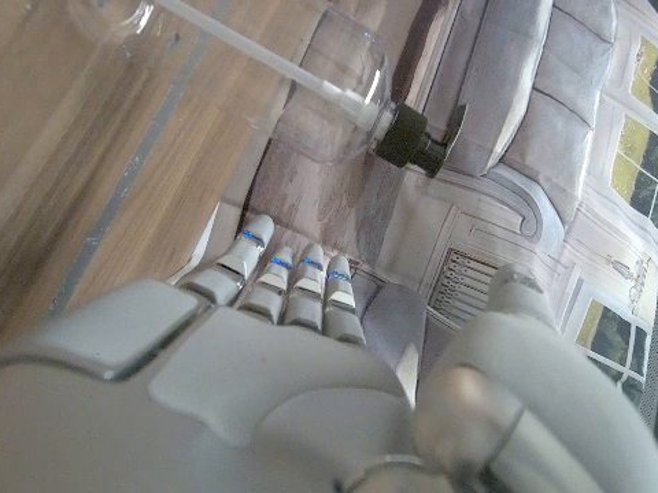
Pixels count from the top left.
Measure the straight-line distance from point 55,306 to point 577,106.
a. 1.368 m
b. 0.769 m
c. 0.243 m
d. 0.432 m
b
what is distance of point 577,106 to the camera
a. 0.533 m
b. 0.061 m
c. 0.126 m
d. 0.259 m
a
Point 76,56 to point 594,175, how far?
a. 0.709 m
b. 2.144 m
c. 1.233 m
d. 0.407 m
a
please estimate depth for point 55,306
a. 0.226 m
b. 0.332 m
a
Between point 19,317 and point 594,175, which is nearer the lens?
a. point 594,175
b. point 19,317
b
